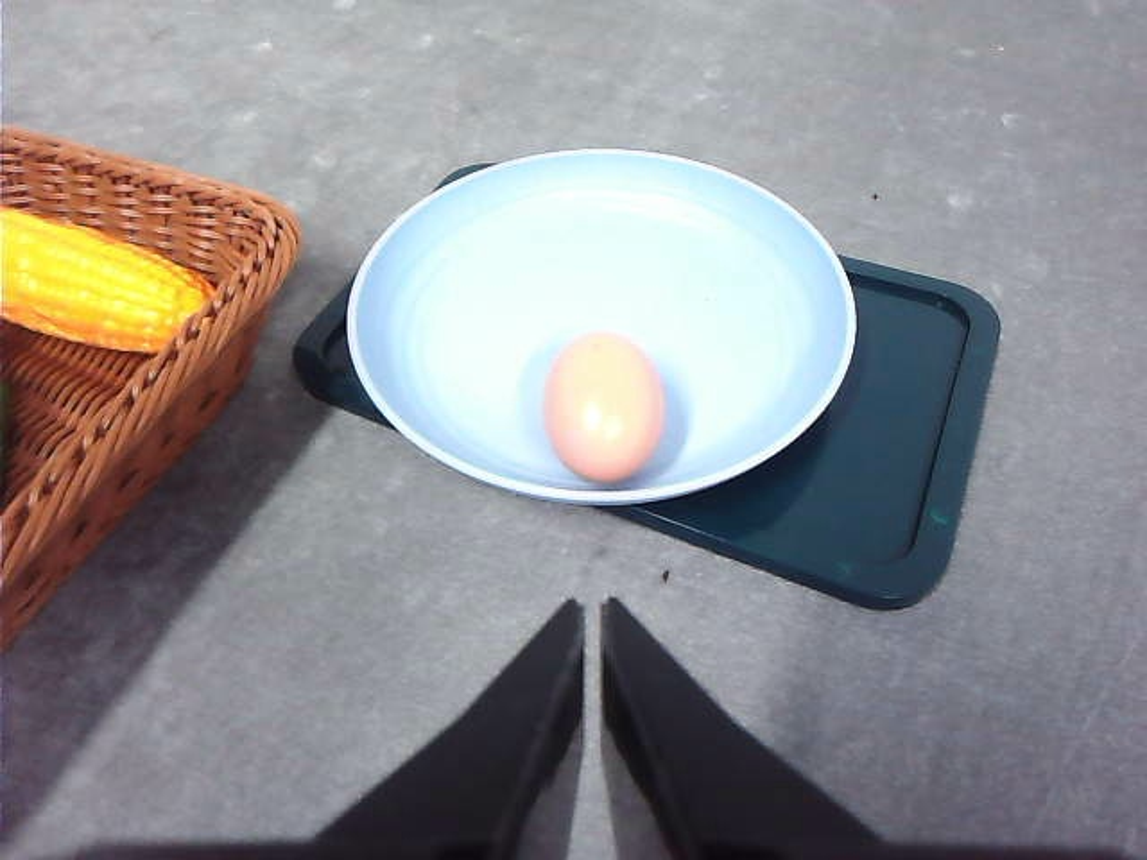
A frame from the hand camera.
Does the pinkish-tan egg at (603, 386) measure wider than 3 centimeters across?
yes
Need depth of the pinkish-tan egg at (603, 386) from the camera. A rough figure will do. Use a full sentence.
The estimated depth of the pinkish-tan egg at (603, 386) from the camera is 28 centimeters.
